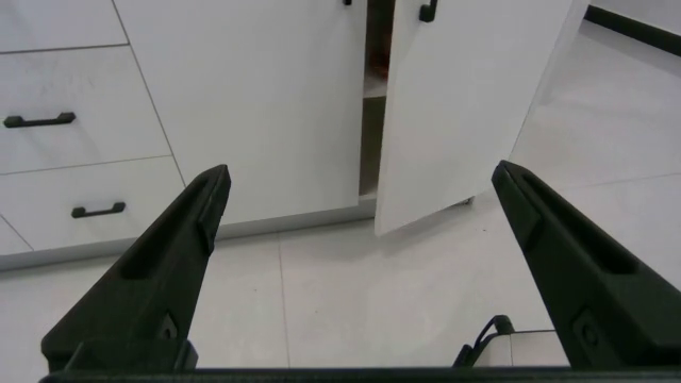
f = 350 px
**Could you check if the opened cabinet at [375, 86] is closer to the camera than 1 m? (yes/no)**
Yes

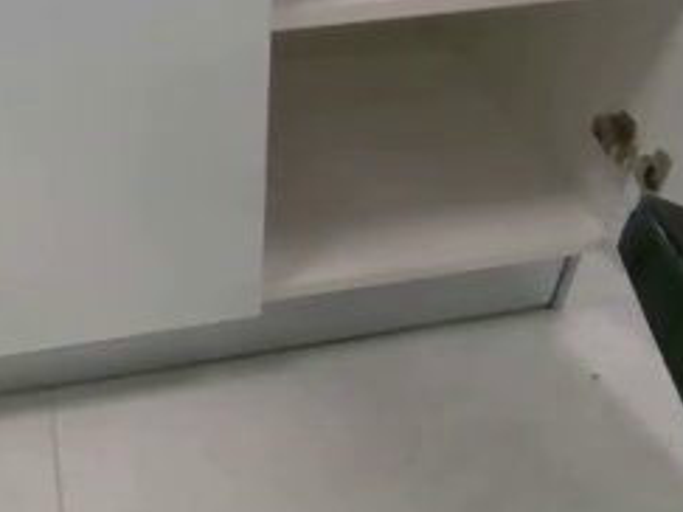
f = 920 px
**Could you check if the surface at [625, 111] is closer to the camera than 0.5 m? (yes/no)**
No

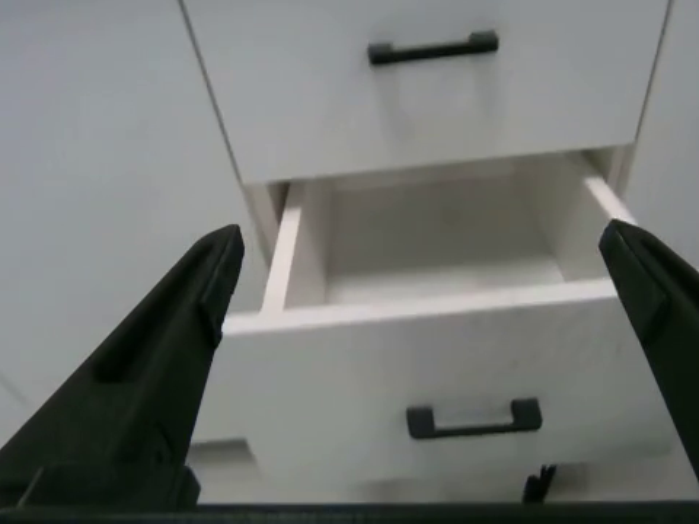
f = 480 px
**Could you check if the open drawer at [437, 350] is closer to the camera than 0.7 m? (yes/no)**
Yes

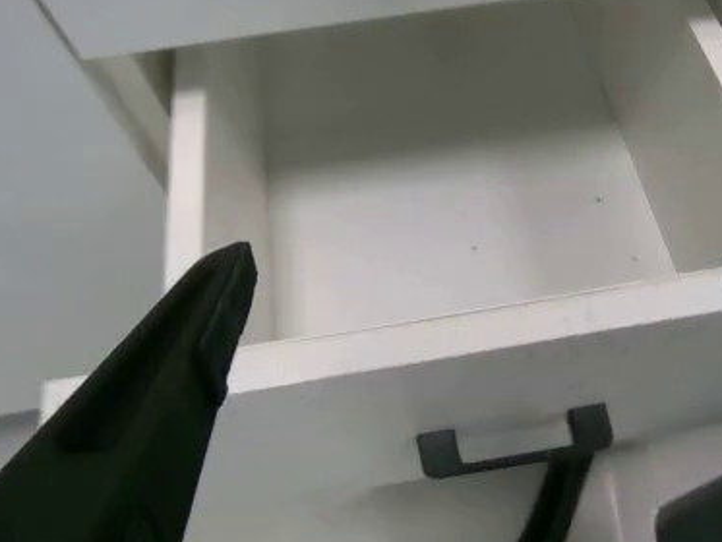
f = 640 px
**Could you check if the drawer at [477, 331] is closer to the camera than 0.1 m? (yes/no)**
No

